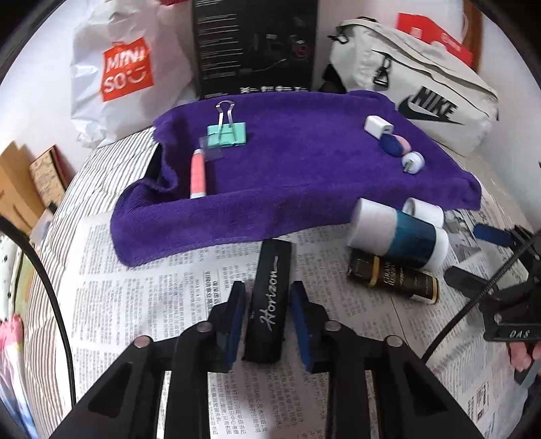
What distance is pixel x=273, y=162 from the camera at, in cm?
19.5 cm
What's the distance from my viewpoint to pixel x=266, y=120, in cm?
24.9 cm
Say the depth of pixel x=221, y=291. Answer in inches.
5.1 in
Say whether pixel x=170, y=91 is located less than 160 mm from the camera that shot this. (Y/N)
N
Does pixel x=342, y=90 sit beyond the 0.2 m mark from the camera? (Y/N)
Y
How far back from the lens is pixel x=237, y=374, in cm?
9.7 cm
